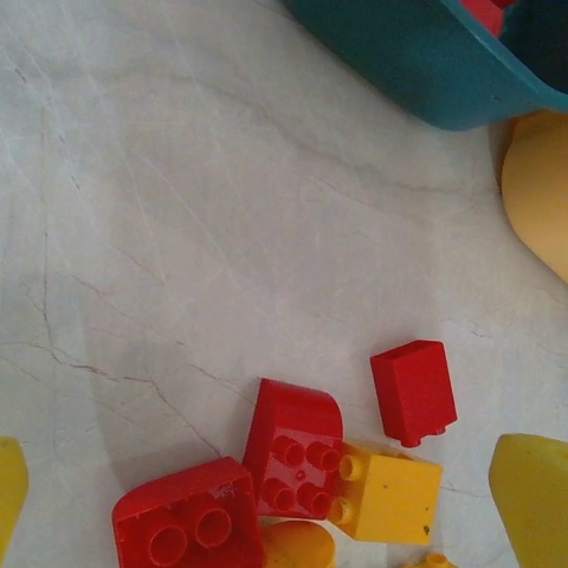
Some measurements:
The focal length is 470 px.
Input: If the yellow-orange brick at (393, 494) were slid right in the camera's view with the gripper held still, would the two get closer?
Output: No
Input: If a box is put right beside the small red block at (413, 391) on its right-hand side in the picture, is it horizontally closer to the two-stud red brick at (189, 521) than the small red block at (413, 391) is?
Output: No
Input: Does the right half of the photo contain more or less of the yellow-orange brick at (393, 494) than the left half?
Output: More
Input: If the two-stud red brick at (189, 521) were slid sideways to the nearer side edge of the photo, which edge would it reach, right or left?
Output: Left
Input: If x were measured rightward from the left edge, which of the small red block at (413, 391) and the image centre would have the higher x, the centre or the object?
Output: The object
